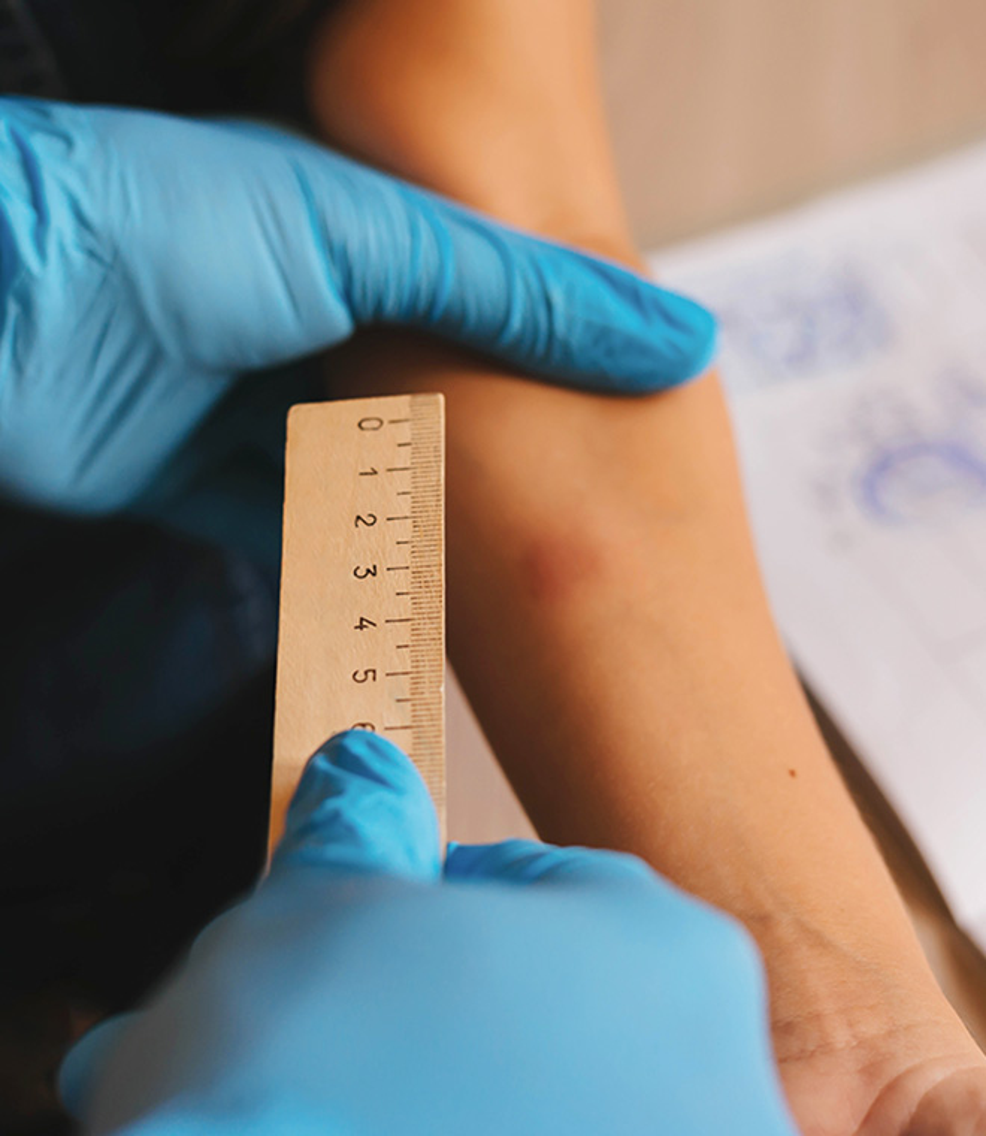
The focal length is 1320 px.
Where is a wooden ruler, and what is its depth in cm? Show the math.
Position in the image: (360, 583)
Opposite edges: (271, 843), (374, 399)
Span in the image = √((374 − 271)² + (843 − 399)²) = 456 px
True span ≈ 8.8 cm
Distance = focal length × true span / span in the image = 1320 × 8.8 / 456 = 25.5 cm
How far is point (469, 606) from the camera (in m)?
0.330
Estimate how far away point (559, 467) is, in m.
0.338
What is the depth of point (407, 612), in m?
0.250
